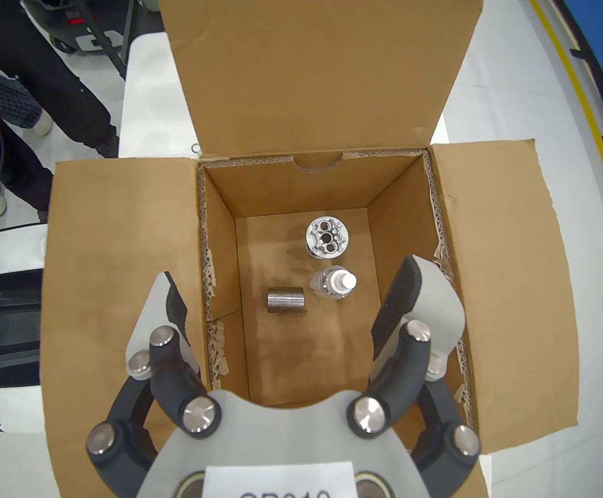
The white cap seen at (333,283) sits 235 mm from the camera.
Between the box seen at (320,70) and pixel (128,452), the nearer to the camera turns out to be pixel (128,452).
Of the short dark steel cylinder seen at (286,302) and pixel (45,337), the camera is closer to pixel (45,337).
Pixel (279,348) is at a depth of 336 mm.
The z-distance from the camera to pixel (380,302) is 352 mm.
In terms of distance to the camera, between pixel (88,412) and pixel (52,144) the larger belongs to pixel (52,144).
Pixel (515,49) is at a depth of 1269 mm.
